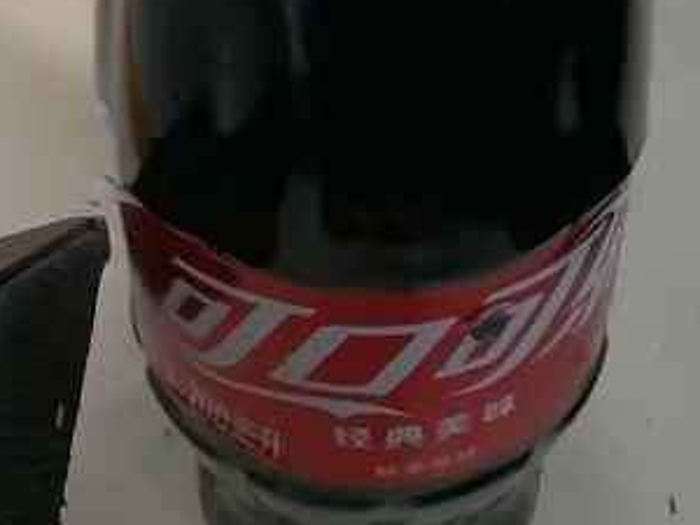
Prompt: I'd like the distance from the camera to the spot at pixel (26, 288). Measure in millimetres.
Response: 79

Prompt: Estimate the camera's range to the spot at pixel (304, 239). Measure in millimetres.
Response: 78

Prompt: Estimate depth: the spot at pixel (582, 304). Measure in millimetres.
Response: 97

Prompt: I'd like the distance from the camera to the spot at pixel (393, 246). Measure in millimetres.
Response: 79

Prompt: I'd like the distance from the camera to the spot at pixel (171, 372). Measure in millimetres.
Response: 98

